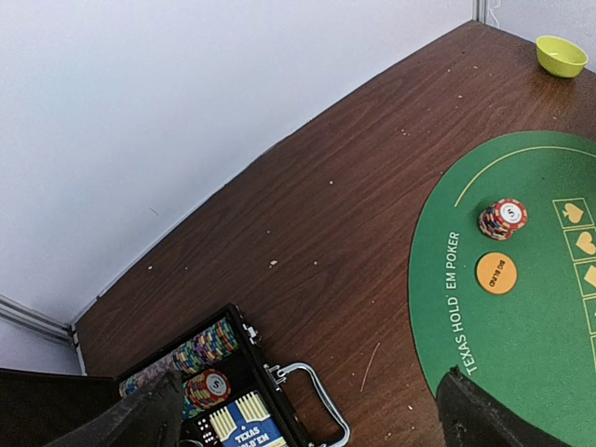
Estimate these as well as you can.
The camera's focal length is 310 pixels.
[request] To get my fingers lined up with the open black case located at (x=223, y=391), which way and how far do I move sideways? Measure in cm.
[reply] left 9.5
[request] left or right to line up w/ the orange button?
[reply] right
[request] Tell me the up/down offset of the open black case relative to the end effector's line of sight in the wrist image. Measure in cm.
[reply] down 20.2
